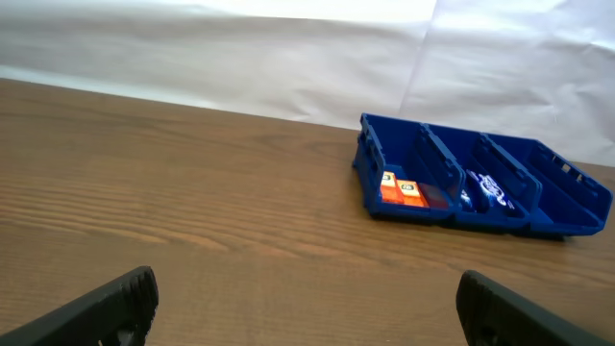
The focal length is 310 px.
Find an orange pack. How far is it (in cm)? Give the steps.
Pixel: (408, 186)
Edge pixels: (402, 179), (417, 206)
Size in the image = sqrt((417 - 402)^2 + (206 - 179)^2) = 31 px
Actual size: about 4.1 cm
Distance = focal length * actual size / size in the image = 310 * 4.1 / 31 = 41.0 cm
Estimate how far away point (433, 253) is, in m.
0.360
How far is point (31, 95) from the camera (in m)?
0.535
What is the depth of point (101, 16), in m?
0.520
